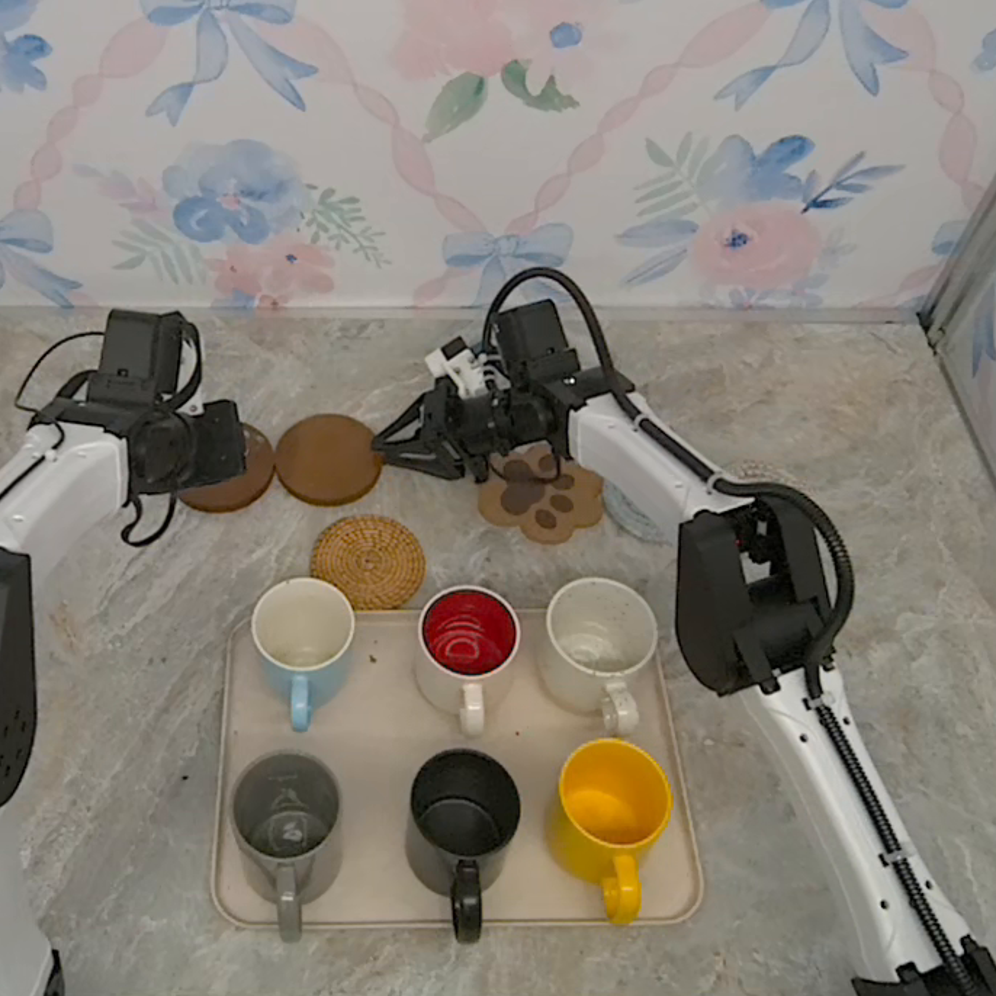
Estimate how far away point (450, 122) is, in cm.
108.1
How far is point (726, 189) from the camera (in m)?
1.14
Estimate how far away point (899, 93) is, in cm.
105.1
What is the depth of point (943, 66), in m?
1.03
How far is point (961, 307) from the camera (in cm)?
121.6
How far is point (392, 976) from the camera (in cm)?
80.7
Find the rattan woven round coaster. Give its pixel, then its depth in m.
(376, 562), 1.022 m
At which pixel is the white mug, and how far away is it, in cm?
(601, 630), 93.5 cm
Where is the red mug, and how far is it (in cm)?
(468, 636), 94.6 cm
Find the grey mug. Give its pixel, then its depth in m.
(286, 810), 0.846 m
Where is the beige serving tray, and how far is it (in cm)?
(378, 723), 93.0 cm
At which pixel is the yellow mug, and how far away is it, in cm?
(614, 796), 85.9 cm
